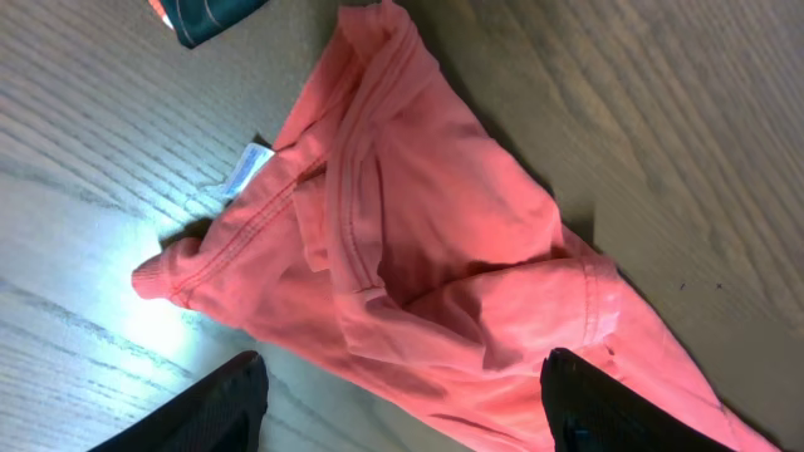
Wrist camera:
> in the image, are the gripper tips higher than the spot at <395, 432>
Yes
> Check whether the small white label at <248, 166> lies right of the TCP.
No
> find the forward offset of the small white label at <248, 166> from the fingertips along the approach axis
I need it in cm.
13.2
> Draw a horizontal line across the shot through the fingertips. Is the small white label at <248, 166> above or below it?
Above
